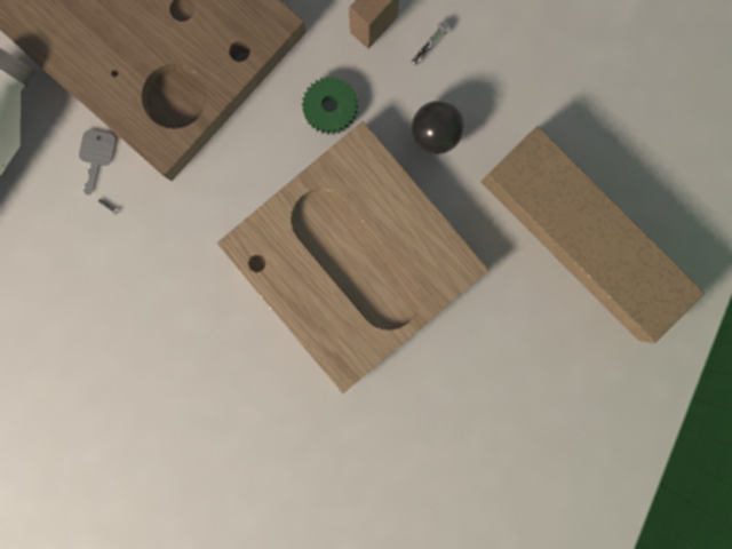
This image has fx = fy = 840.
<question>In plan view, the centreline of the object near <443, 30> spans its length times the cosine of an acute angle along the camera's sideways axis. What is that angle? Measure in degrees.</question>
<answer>50</answer>
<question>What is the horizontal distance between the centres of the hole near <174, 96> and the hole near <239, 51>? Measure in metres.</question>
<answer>0.059</answer>
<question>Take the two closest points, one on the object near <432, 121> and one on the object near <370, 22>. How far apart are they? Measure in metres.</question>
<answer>0.063</answer>
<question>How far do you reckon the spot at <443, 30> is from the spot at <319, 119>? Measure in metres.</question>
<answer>0.117</answer>
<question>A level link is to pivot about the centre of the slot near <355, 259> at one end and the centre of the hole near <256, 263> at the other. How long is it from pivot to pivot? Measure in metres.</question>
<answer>0.073</answer>
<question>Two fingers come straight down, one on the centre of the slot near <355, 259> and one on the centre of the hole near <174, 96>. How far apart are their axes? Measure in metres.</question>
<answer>0.180</answer>
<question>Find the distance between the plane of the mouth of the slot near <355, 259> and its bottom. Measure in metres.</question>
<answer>0.010</answer>
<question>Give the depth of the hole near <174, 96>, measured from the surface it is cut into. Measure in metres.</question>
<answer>0.017</answer>
